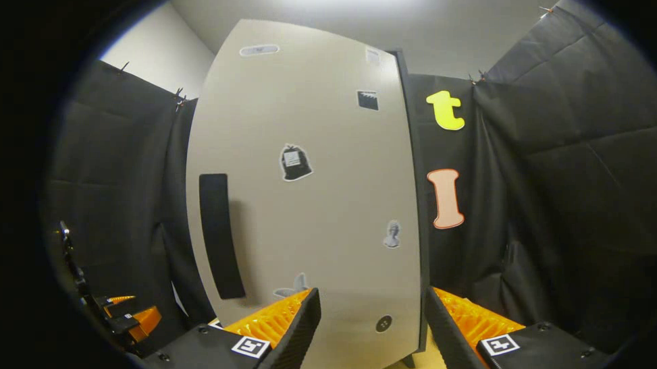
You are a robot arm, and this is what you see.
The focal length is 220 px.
The spot at <506, 226> appears at a camera distance of 0.723 metres.
The spot at <422, 262> appears at a camera distance of 0.323 metres.
The spot at <381, 175> appears at a camera distance of 0.306 metres.
The spot at <528, 114> appears at a camera distance of 0.503 metres.
The spot at <275, 162> appears at a camera distance of 0.233 metres.
